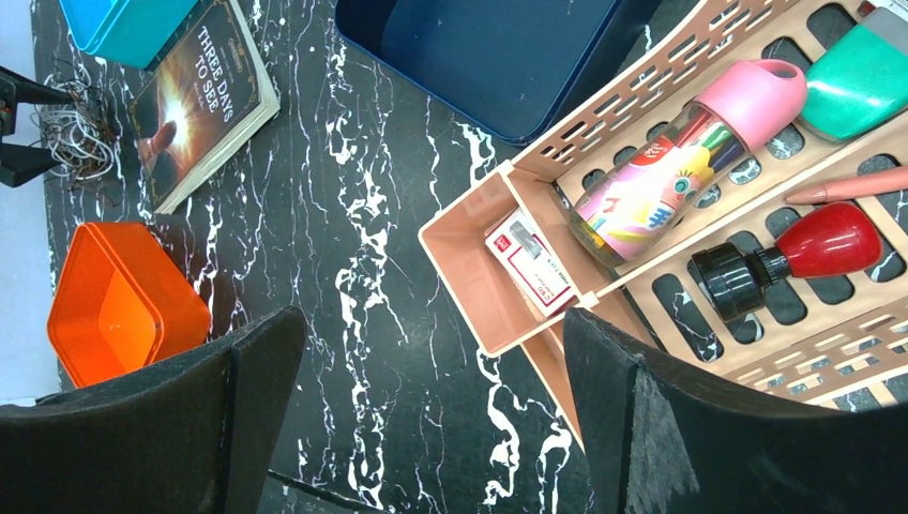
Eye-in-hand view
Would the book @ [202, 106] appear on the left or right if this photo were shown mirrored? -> Right
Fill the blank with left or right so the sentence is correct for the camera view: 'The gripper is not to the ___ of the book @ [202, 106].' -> Left
